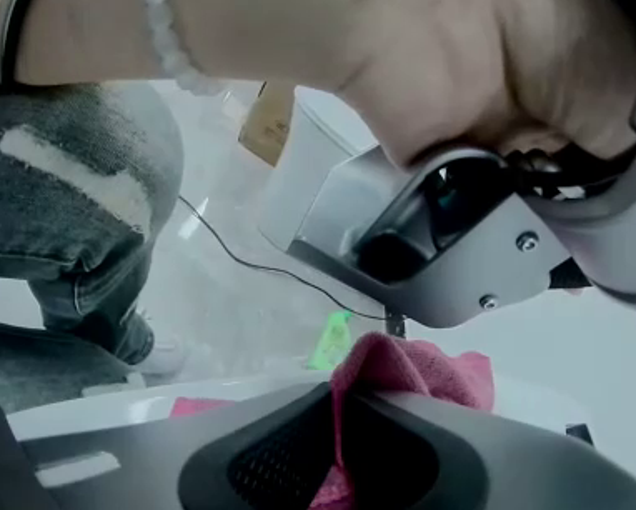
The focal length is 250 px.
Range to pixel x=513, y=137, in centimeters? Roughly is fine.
I'd say 5 centimeters.
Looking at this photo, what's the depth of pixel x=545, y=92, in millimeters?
Roughly 38 millimeters from the viewpoint.
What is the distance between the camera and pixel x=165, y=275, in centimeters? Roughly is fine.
I'd estimate 56 centimeters.
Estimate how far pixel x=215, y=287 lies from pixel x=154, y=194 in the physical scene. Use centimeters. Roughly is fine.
Estimated: 51 centimeters.
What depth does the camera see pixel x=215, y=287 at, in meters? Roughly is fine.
Depth: 0.61 meters.
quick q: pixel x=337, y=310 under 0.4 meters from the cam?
No
